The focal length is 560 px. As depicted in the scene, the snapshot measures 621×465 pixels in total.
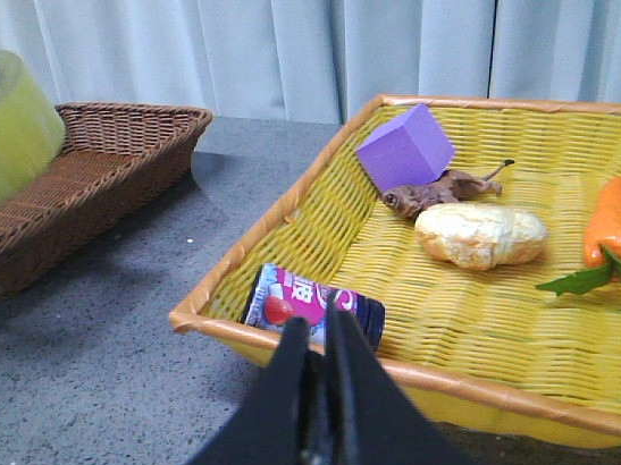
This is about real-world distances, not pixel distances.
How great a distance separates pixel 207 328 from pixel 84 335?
154 millimetres

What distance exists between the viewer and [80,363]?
15.29 inches

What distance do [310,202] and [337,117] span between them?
1.120 ft

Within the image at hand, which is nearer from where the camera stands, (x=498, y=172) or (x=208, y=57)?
(x=498, y=172)

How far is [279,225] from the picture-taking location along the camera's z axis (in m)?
0.427

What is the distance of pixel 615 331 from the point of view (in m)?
0.370

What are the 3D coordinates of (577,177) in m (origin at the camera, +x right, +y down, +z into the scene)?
(0.256, -0.053, 0.539)

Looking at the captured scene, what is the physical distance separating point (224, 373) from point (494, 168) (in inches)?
13.78

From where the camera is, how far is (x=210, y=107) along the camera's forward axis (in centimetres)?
84.9

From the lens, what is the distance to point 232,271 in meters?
0.366

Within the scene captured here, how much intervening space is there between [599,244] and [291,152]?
15.46 inches

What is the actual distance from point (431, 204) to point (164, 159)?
0.273 metres

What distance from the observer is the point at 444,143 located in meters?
0.521

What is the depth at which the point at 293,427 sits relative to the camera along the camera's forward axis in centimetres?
7.5

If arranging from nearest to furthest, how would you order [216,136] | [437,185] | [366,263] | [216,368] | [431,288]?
[216,368], [431,288], [366,263], [437,185], [216,136]

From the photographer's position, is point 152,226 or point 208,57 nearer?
point 152,226

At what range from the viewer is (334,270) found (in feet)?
1.467

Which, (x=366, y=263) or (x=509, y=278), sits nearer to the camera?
(x=509, y=278)

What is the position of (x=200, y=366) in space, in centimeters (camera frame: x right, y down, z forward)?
(-7.3, 8.9, 37.8)

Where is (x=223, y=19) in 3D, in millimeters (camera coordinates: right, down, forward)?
(-120, -292, 757)

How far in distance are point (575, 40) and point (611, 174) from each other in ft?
0.635

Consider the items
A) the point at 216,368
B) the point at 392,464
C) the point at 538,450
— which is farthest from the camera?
the point at 216,368

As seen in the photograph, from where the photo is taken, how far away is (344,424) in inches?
3.04
